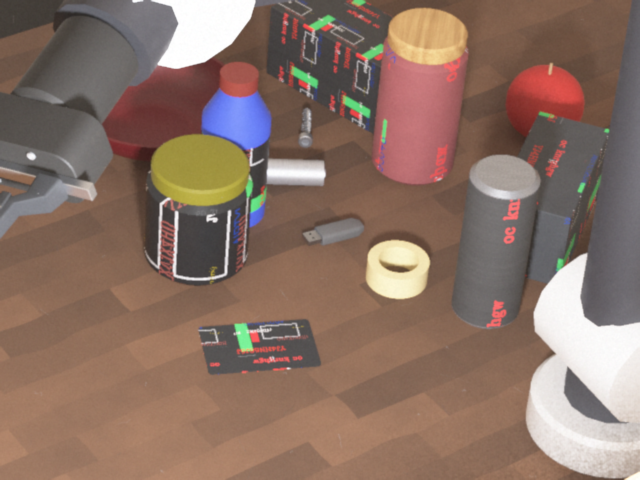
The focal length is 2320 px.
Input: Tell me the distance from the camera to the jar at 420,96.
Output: 6.1 feet.
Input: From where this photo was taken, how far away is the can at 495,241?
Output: 5.7 feet.
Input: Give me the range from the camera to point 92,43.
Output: 4.4 feet.
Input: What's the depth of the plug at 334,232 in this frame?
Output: 6.1 feet.
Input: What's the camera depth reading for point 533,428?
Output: 5.5 feet.
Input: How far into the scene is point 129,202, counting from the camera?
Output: 6.2 feet.
